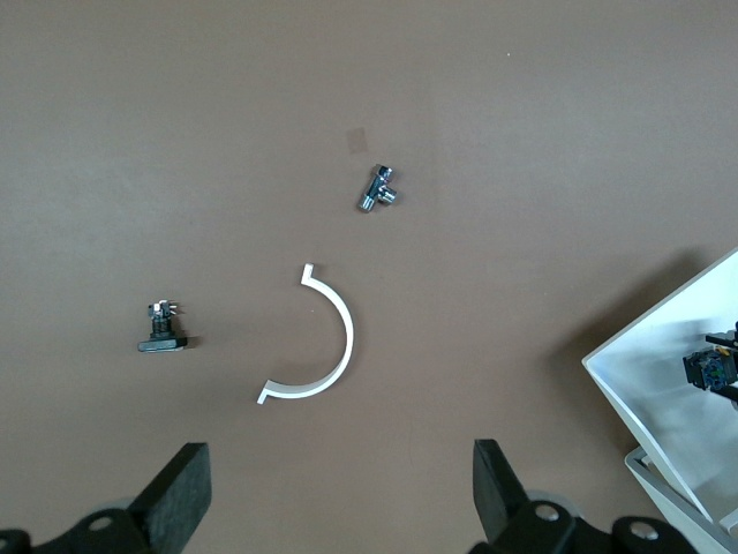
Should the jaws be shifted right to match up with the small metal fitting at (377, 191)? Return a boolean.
true
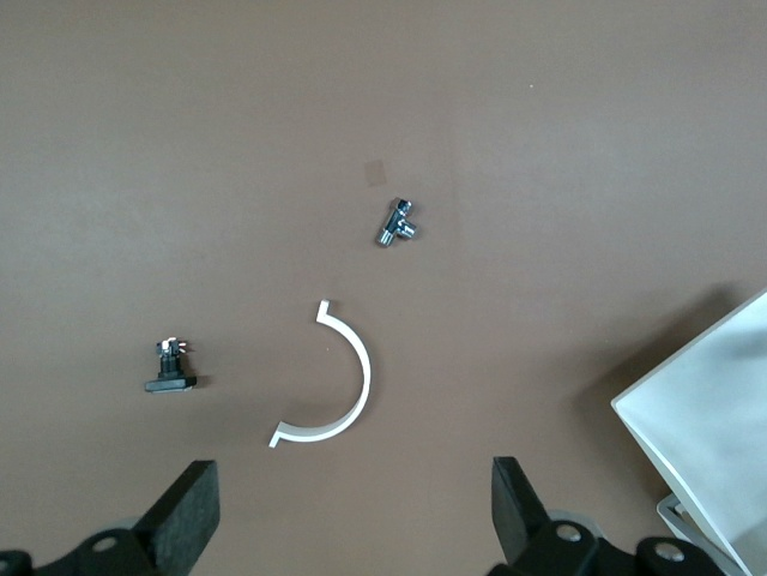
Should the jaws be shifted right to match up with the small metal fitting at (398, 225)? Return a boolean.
true
